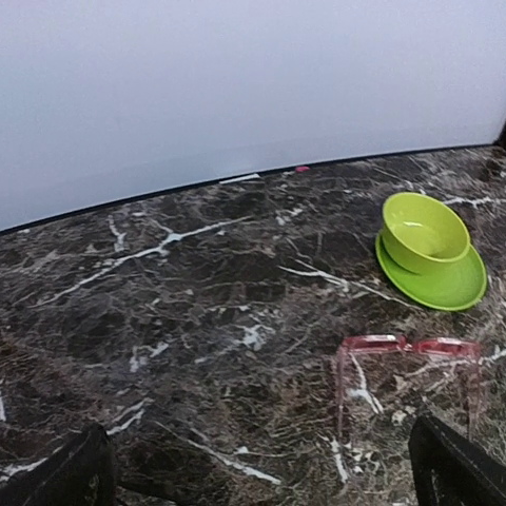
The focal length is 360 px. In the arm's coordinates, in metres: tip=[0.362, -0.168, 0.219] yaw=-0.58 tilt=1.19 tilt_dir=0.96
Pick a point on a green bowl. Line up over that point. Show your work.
Green bowl: at (426, 237)
Where the gripper would land: (244, 503)
Offset right in the picture ≈ 0.228 m
Offset up in the picture ≈ 0.289 m
Picture right, in the arm's axes = (cos(yaw), sin(yaw)) = (cos(-0.58), sin(-0.58)) = (0.836, -0.548)
Picture up, in the arm's axes = (-sin(yaw), cos(yaw)) = (0.548, 0.836)
Move = offset right × picture right + offset up × picture up = 0.228 × (0.836, -0.548) + 0.289 × (0.548, 0.836) = (0.349, 0.117) m
Goal = tip + move = (0.362, -0.168) + (0.349, 0.117) = (0.711, -0.051) m
Distance to move = √(0.349² + 0.117²) = 0.368 m
Lined up to begin with (within 0.02 m)? 0.368 ≥ 0.02, so no
